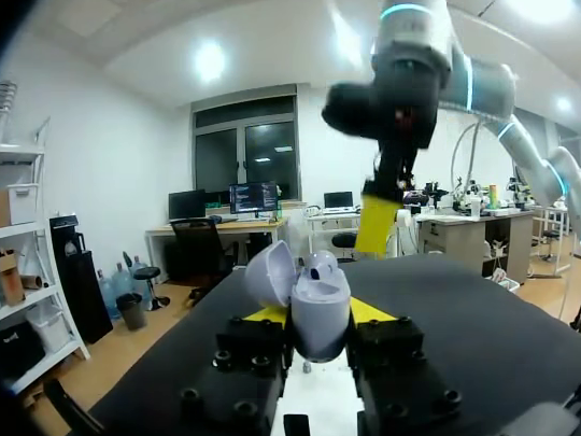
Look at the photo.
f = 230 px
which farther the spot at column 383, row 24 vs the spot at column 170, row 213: The spot at column 170, row 213
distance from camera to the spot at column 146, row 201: 8 feet
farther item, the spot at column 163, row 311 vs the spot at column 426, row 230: The spot at column 163, row 311
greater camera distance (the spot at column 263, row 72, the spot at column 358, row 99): The spot at column 263, row 72
